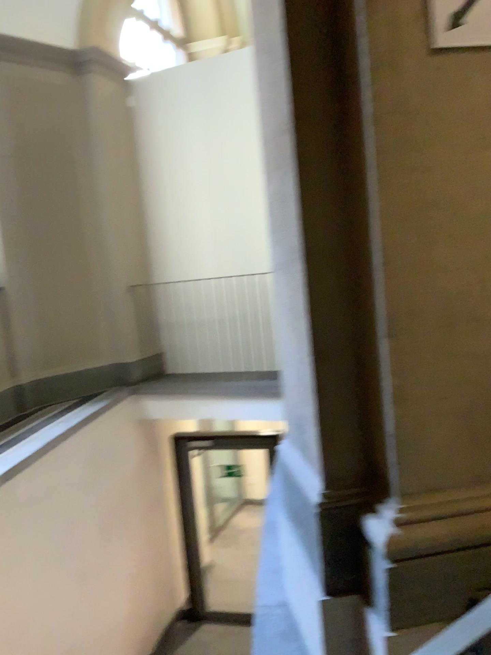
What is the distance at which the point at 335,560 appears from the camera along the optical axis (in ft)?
5.98

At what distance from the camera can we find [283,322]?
2.05m

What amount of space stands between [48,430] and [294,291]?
9.21 feet

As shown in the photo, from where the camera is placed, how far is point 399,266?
1633mm

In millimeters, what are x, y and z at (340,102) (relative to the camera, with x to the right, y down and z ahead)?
(296, -705, 1730)

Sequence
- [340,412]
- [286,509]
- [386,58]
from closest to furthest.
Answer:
[386,58] < [340,412] < [286,509]

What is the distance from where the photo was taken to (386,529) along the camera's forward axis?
1.63 meters

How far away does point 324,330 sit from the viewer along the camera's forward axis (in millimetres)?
1791

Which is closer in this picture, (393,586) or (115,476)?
(393,586)

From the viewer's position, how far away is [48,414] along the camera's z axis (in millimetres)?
4508

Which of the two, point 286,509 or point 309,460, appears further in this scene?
point 286,509

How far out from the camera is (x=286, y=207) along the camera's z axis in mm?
1821

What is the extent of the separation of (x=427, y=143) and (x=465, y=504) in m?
1.10

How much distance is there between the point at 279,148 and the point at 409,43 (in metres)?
0.49

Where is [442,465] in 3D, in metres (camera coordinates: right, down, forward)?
(0.61, 0.44, 1.71)

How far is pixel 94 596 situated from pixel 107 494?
80 cm

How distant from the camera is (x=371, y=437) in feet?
5.90

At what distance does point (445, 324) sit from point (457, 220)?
318 mm

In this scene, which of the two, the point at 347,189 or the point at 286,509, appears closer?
the point at 347,189

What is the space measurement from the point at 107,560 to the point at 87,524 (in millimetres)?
621

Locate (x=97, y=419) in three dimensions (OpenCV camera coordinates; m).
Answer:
(-1.25, 0.79, 4.59)

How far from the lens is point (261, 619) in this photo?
2418 millimetres

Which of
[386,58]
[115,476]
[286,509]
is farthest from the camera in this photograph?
[115,476]
